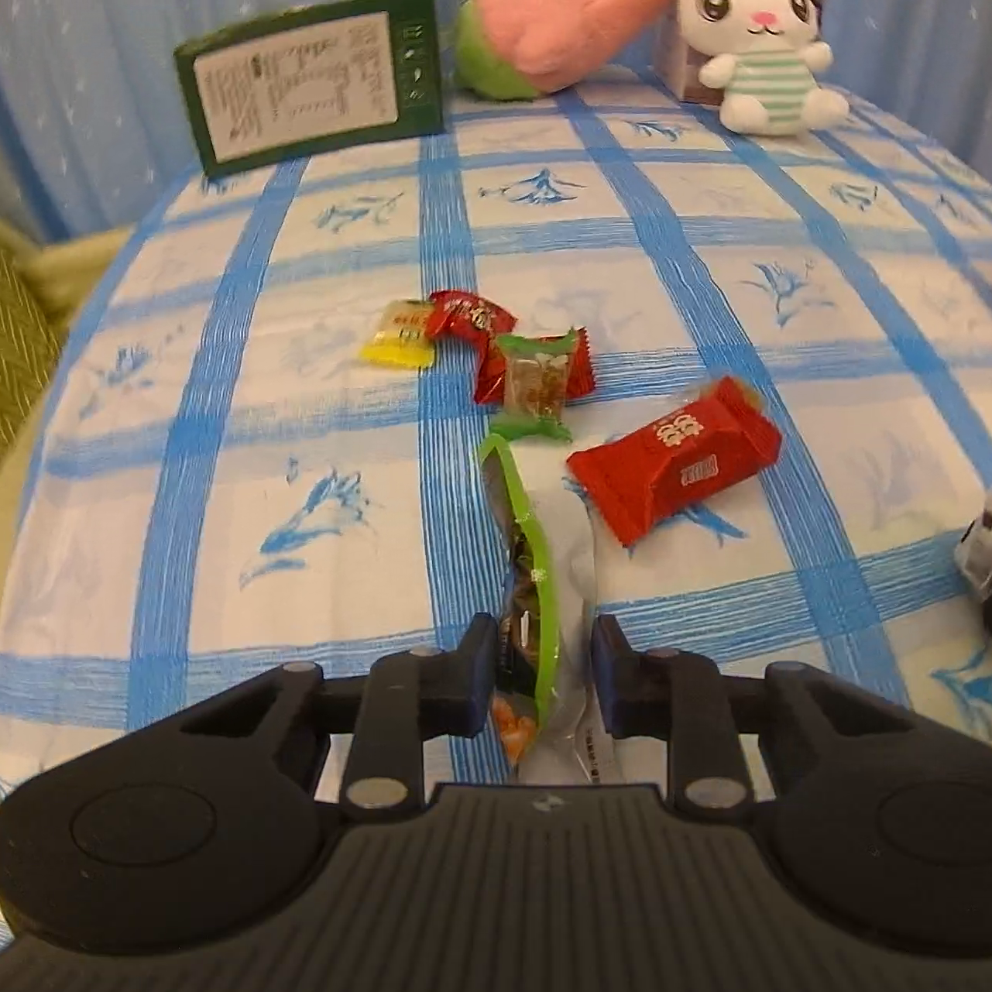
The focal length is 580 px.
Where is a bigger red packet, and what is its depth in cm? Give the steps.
Pixel: (674, 460)
Endpoints: (656, 420), (702, 500)
Apparent size = sqrt((702 - 656)^2 + (500 - 420)^2) = 92 px
Physical size ≈ 3.1 cm
Distance = focal length * physical size / apparent size = 580 * 3.1 / 92 = 19.5 cm
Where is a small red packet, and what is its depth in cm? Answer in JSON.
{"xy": [471, 314], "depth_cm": 23.0}
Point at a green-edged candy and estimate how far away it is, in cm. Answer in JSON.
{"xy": [536, 383], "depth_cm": 20.1}
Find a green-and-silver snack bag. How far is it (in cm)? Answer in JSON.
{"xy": [536, 586], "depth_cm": 14.2}
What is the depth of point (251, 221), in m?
0.315
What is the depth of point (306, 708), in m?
0.083
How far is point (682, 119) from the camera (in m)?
0.413
